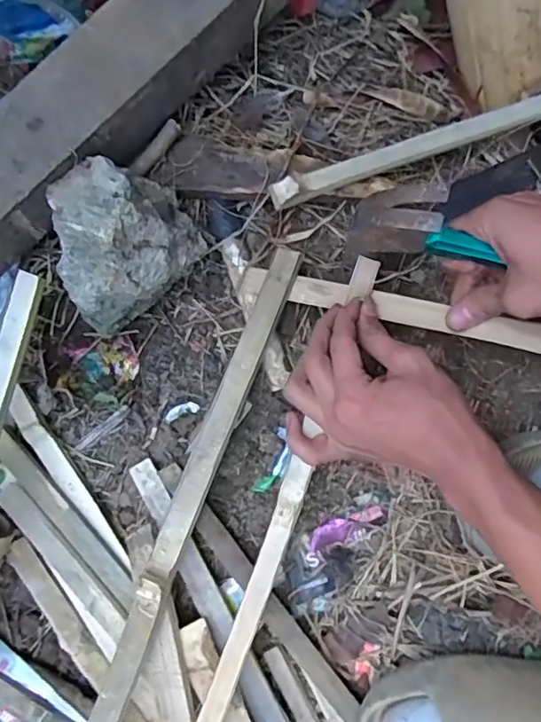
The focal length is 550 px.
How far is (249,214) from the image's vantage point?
45.4cm

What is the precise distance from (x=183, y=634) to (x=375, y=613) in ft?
0.47

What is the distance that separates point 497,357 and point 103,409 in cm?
30.9

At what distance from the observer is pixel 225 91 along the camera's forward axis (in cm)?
45.8

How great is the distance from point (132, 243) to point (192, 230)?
0.06 metres

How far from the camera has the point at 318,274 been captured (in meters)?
0.46

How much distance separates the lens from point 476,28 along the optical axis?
447 millimetres

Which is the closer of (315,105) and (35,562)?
(35,562)

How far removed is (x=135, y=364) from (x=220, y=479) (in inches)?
4.46

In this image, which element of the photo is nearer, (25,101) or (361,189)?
(25,101)

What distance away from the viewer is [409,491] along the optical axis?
0.42 meters

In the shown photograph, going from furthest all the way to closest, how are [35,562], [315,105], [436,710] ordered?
[315,105] → [35,562] → [436,710]

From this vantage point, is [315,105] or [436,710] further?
[315,105]

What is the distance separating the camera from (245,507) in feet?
1.40

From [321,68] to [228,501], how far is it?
1.241ft

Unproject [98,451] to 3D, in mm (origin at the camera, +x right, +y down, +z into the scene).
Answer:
(-132, 69, 423)

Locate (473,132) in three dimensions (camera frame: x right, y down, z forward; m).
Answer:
(0.164, -0.185, 0.450)

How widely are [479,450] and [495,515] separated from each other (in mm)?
39

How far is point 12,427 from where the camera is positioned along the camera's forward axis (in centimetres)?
41.1

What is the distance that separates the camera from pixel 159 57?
0.37 metres

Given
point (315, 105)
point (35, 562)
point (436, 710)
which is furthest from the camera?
point (315, 105)

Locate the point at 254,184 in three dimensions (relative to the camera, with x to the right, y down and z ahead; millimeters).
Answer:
(-13, -138, 435)

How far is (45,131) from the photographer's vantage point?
0.36m
